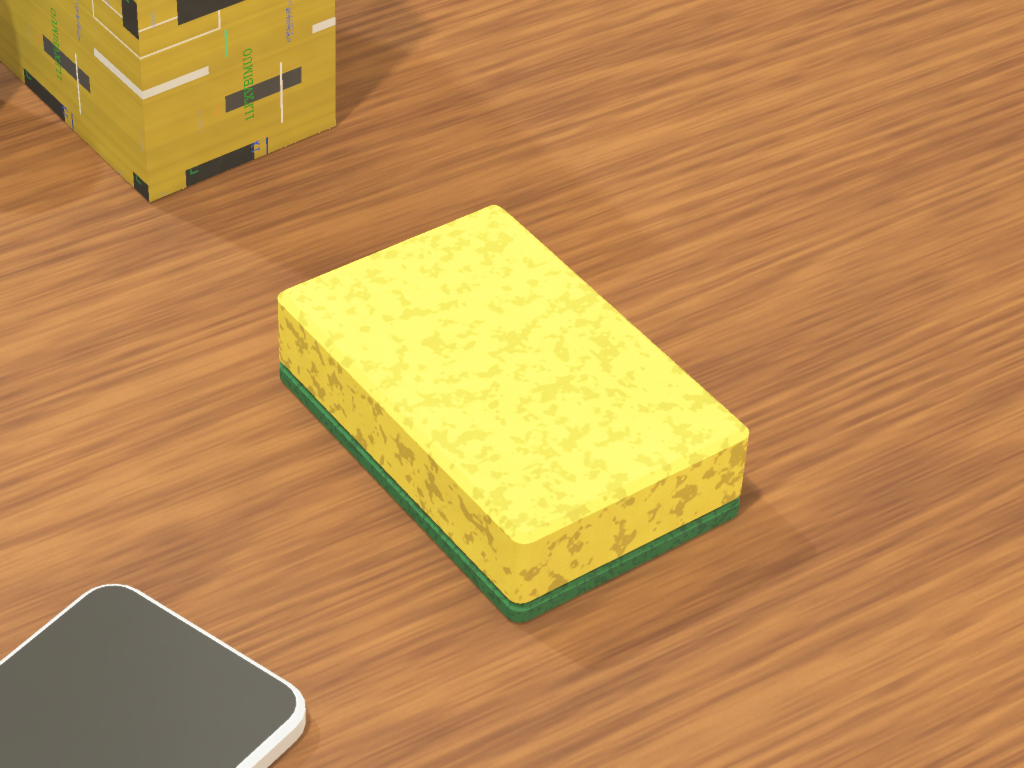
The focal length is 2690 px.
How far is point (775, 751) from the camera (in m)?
0.645
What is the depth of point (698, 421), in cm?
68.5
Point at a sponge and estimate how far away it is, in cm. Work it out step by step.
Pixel: (510, 410)
Endpoints: (401, 506), (611, 306)
Span in pixels = √((611 − 401)² + (506 − 306)²) = 290 px
Actual span ≈ 7.8 cm
Distance from the camera = focal length × actual span / span in pixels = 2690 × 7.8 / 290 = 72.4 cm
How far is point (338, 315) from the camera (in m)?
0.710
